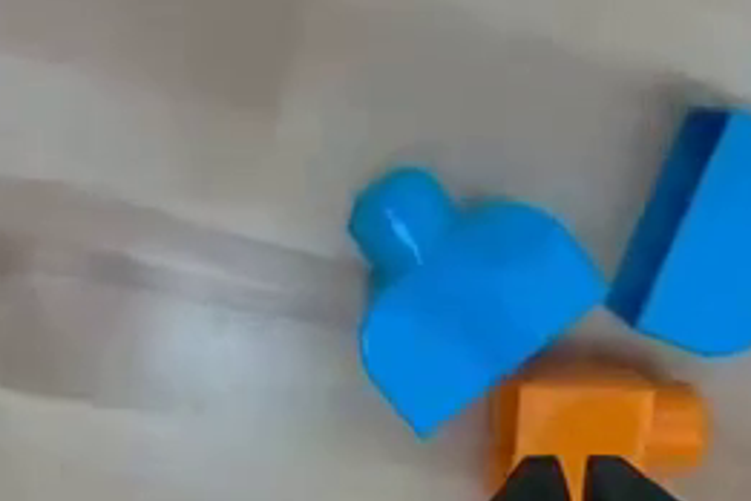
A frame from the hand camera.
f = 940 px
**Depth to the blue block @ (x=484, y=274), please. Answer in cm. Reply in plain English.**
The camera is separated from the blue block @ (x=484, y=274) by 23.8 cm.

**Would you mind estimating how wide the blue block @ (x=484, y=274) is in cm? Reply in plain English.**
Side to side, the width of the blue block @ (x=484, y=274) is about 5.5 cm.

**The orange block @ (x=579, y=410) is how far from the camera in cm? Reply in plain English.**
Seen from the camera, the orange block @ (x=579, y=410) lies at a depth of 25.2 cm.

